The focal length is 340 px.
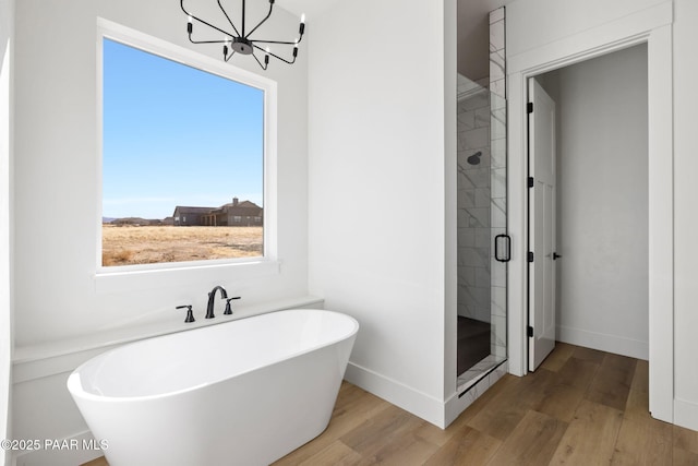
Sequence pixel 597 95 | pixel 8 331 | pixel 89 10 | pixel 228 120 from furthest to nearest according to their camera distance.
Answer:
pixel 597 95 > pixel 228 120 > pixel 89 10 > pixel 8 331

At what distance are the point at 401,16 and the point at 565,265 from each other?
2.81m

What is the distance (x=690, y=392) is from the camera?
202 centimetres

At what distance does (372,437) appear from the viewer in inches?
78.0

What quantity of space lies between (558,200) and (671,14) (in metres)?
1.73

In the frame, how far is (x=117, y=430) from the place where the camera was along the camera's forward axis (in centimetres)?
135

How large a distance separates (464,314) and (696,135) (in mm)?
2414

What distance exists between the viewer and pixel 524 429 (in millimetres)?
2029

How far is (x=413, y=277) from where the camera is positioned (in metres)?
2.26

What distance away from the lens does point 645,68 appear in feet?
9.84

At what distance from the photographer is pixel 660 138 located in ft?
6.81

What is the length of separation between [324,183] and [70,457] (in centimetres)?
228

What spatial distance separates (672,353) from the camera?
2.06 metres

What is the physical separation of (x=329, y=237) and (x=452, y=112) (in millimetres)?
1345

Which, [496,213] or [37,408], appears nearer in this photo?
[37,408]

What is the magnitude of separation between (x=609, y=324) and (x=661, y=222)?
60.6 inches

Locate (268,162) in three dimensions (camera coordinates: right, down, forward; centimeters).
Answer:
(-68, -60, 289)

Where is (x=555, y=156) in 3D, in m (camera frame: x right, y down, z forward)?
(2.01, -0.74, 3.31)

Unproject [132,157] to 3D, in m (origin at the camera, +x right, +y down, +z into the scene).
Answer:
(-1.43, -0.50, 2.26)

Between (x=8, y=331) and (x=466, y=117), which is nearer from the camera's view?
(x=8, y=331)

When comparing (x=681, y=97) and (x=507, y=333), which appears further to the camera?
(x=507, y=333)

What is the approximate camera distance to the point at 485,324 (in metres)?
3.65

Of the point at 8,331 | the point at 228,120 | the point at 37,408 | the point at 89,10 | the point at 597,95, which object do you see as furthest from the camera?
the point at 597,95
